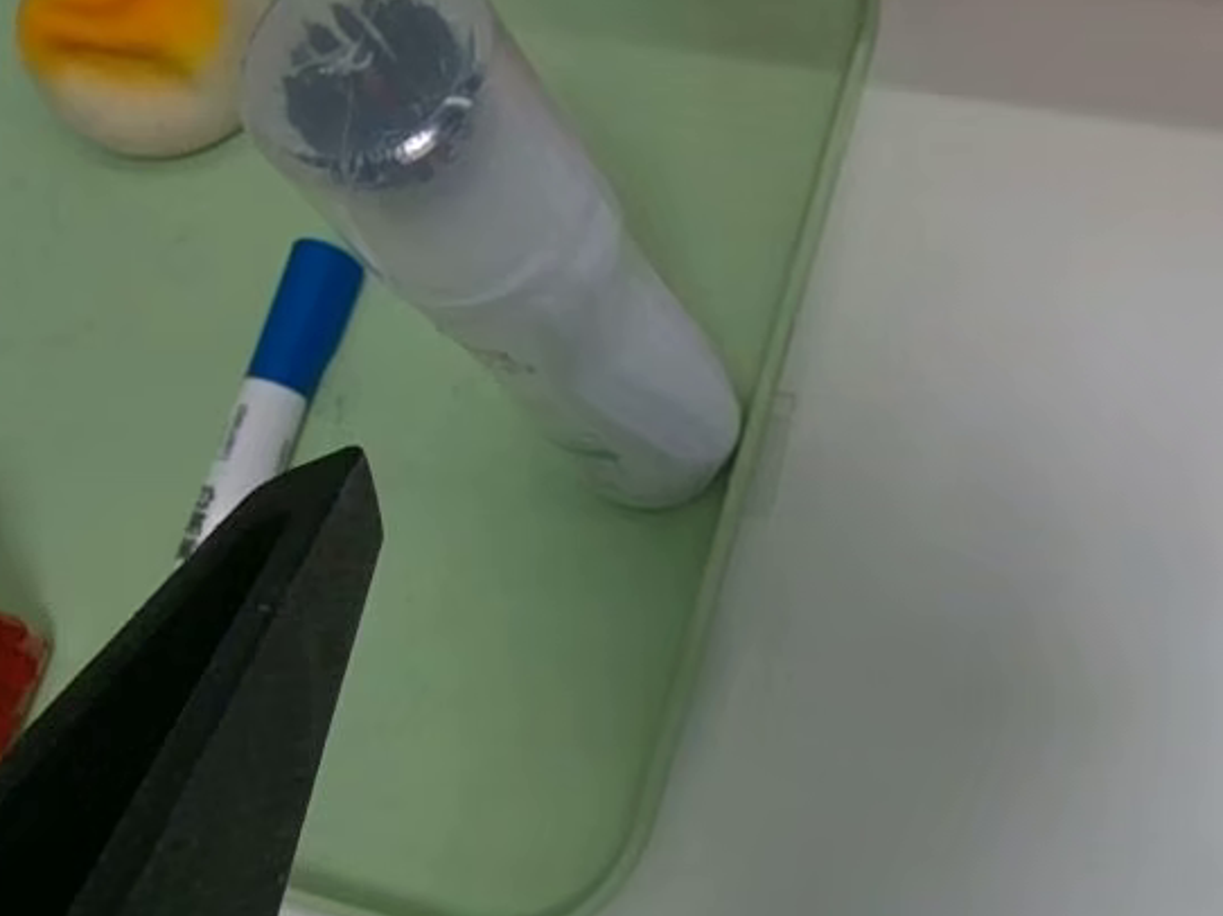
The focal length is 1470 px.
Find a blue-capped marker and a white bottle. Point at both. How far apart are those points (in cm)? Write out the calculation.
Blue-capped marker: at (319, 280), depth ≈ 35.7 cm
White bottle: at (400, 116), depth ≈ 20.0 cm
Difference across the image ≈ 6.4 cm
Depth difference = 35.7 - 20.0 = 15.7 cm
Straight-line distance = sqrt(difference across the image^2 + depth difference^2) = sqrt(6.4^2 + 15.7^2) = 17.0 cm
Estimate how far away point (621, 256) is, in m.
0.256
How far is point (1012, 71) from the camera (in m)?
0.363
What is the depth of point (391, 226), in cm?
20.9
